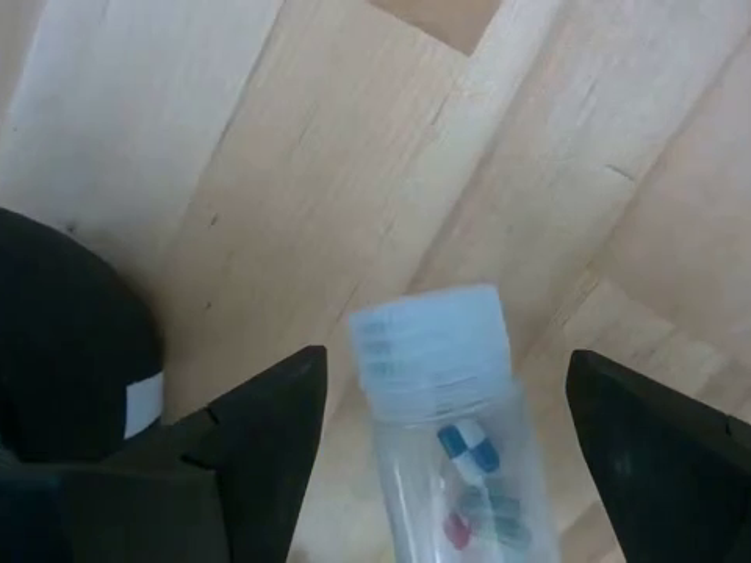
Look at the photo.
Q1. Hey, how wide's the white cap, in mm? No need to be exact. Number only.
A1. 35

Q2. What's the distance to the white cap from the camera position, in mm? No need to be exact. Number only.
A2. 113

